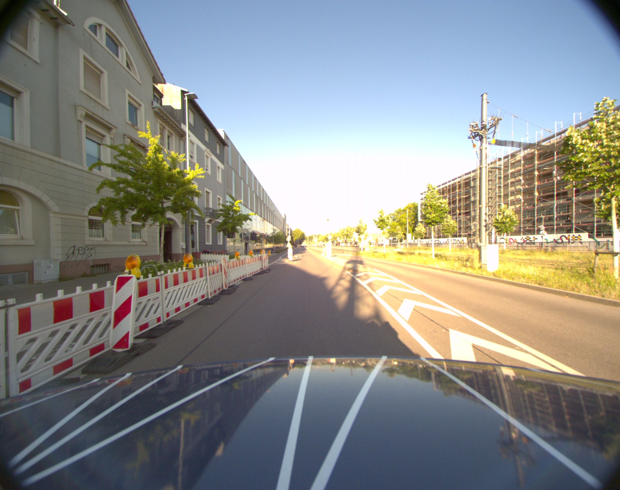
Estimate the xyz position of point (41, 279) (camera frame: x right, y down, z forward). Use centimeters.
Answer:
(-1046, 125, 843)

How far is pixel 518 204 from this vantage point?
1821 inches

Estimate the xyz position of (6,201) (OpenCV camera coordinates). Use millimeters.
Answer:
(-11371, -1698, 8114)

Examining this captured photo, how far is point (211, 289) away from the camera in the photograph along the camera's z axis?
6473 mm

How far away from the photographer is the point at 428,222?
17.5 metres

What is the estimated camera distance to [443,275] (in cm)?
1061

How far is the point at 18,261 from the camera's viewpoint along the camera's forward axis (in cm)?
805

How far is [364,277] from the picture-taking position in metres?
10.7

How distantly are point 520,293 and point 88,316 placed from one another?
10.1m

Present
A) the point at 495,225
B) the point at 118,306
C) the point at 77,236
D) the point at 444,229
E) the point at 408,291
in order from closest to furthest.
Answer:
the point at 118,306 → the point at 408,291 → the point at 77,236 → the point at 495,225 → the point at 444,229

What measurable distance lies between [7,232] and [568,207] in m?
63.2

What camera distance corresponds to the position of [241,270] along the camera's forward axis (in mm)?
9735

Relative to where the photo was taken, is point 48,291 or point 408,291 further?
point 48,291

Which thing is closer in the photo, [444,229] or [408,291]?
[408,291]

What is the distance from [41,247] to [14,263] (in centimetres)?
100

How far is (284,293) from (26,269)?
987 cm

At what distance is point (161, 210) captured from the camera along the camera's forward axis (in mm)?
9995

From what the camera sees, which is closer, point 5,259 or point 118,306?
point 118,306

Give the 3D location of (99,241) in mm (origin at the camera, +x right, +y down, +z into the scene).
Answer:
(-10955, -289, 11252)

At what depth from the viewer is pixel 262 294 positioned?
7.69 meters

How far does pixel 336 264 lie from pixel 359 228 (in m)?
21.4

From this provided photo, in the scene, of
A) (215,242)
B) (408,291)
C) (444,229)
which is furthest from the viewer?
(444,229)

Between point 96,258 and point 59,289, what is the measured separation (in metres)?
3.20
